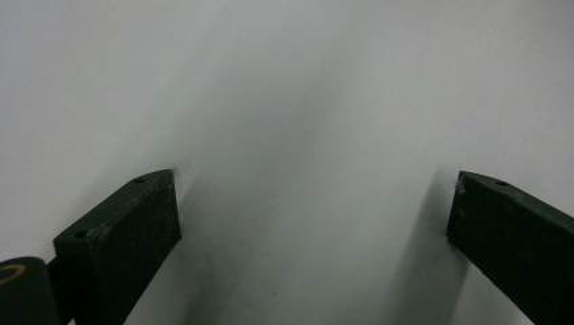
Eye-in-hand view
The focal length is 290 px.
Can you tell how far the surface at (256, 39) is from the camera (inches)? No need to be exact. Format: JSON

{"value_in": 5}

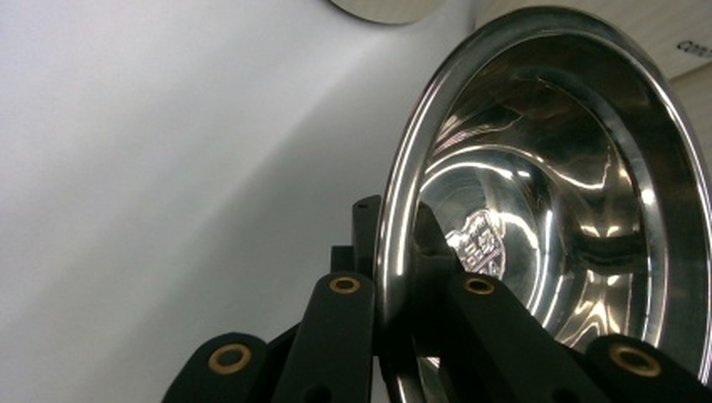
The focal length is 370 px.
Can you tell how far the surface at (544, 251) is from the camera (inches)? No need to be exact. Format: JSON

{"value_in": 6}

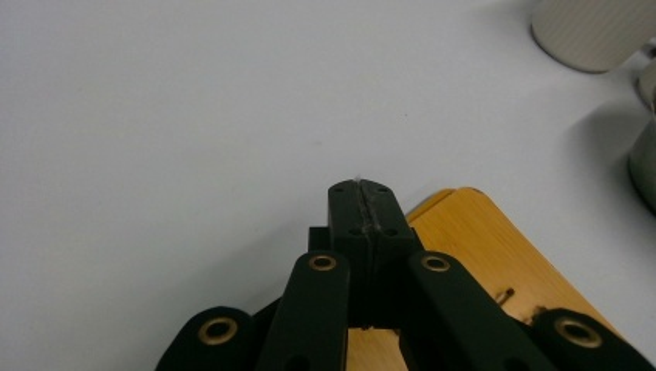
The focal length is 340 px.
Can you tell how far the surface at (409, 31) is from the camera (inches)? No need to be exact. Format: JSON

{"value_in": 11}

